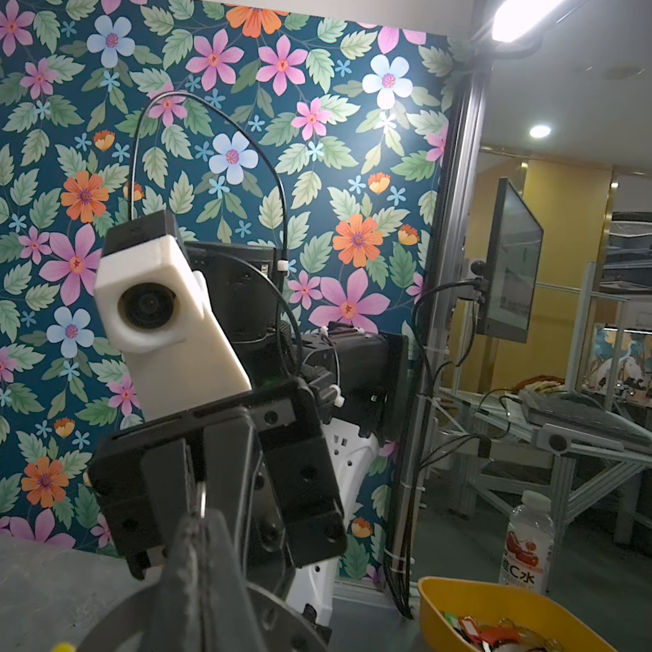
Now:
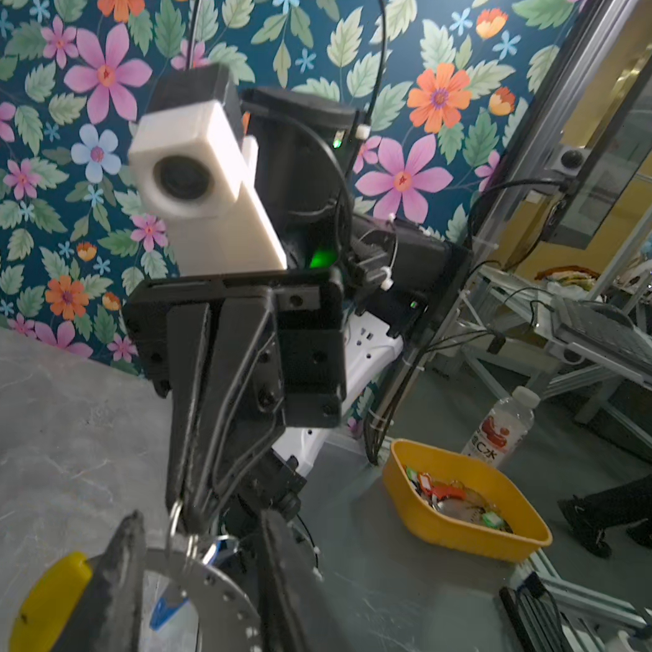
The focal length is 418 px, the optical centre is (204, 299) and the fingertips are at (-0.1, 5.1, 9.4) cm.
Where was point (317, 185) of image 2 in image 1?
[255, 314]
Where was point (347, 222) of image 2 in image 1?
[289, 348]
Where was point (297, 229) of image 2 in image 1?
[245, 358]
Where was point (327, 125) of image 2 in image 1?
[254, 260]
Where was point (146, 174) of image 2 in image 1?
[112, 309]
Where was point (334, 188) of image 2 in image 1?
[271, 315]
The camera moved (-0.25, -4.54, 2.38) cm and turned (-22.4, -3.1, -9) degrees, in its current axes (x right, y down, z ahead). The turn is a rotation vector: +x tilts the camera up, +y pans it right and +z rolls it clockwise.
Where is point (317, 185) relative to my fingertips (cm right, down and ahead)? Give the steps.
Same point in image 1: (255, 314)
Lens distortion: small, but non-square pixels can throw off triangulation
Estimated depth ≈ 24.3 cm
Right of the camera ≈ 6.6 cm
Down from the camera ≈ -6.2 cm
Offset = (right, down, depth) - fingertips = (6.6, -6.2, 24.3) - (-0.1, 5.1, 9.4) = (6.7, -11.3, 14.9) cm
Between the fingers? no
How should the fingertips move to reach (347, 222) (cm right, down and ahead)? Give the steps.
Same point in image 1: (289, 348)
Lens distortion: small, but non-square pixels can throw off triangulation
Estimated depth ≈ 27.4 cm
Right of the camera ≈ 9.4 cm
Down from the camera ≈ -4.7 cm
Offset = (right, down, depth) - fingertips = (9.4, -4.7, 27.4) - (-0.1, 5.1, 9.4) = (9.5, -9.8, 18.0) cm
Between the fingers? no
